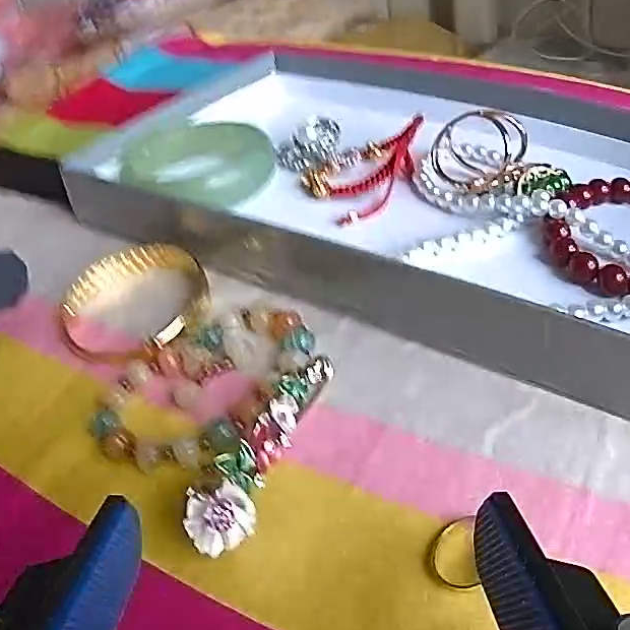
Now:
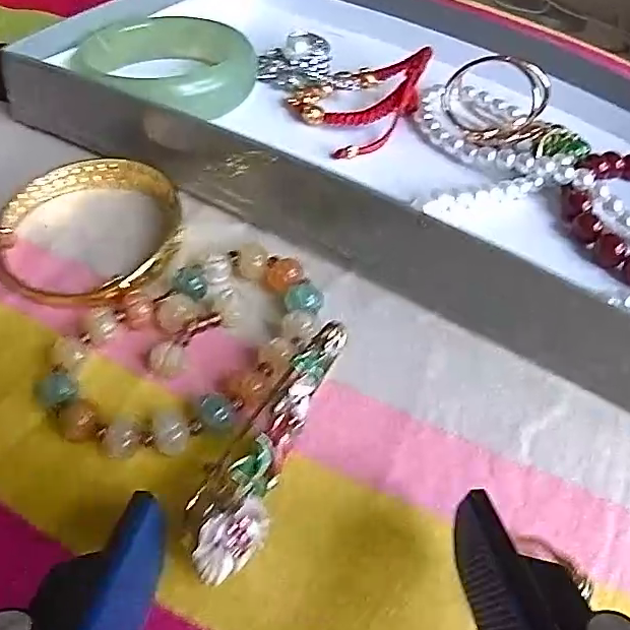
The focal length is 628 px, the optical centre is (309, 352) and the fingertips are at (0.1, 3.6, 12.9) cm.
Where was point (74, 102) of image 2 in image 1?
[122, 203]
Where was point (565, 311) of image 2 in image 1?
[535, 327]
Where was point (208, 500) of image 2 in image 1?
[194, 488]
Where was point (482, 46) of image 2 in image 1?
[473, 103]
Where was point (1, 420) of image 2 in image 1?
[62, 450]
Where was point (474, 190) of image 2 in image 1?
[457, 234]
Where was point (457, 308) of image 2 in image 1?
[439, 337]
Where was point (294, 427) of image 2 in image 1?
[278, 437]
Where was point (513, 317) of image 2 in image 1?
[488, 339]
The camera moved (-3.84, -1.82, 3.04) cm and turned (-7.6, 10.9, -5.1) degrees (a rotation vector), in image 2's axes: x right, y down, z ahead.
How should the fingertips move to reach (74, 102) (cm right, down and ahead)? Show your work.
Match in image 1: (122, 203)
Lens distortion: too large to triangulate
Depth by eye ≈ 19.6 cm
Right of the camera ≈ -8.2 cm
Down from the camera ≈ -8.8 cm
From the fingertips = (right, down, depth) - fingertips = (-8.2, -8.8, 19.6) - (0.1, 3.6, 12.9) = (-8.3, -12.4, 6.7) cm
Would the fingertips close on that exact spot? no
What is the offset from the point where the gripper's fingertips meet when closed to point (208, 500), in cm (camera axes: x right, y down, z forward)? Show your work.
Match in image 1: (194, 488)
Lens distortion: small
Without the rotation = (194, 488) rotated by (7.6, -10.9, 5.1) degrees = (59, 391)
Disparity in x = 59 - 208 = -149 px
Pixels from centre = 59 - 309 = -250 px
Depth = (focal length × move right - pixels from centre × move ahead) / disparity = (628 × (-3.84) - (-250) × 3.04) / (-149) = (-2411.52 - (-760)) / (-149) = -1651.52 / (-149) = 11.1 cm
Right of the camera = (x - centre x) × depth / focal length = (208 - 309) × 11.1 / 628 = -1.8 cm
Down from the camera = (y - centre y) × depth / focal length = (500 - 352) × 11.1 / 628 = 2.6 cm
From the fingertips = (right, down, depth) - fingertips = (-1.8, 2.6, 11.1) - (0.1, 3.6, 12.9) = (-1.9, -1.0, -1.8) cm
Would the fingertips close on that exact spot? maybe
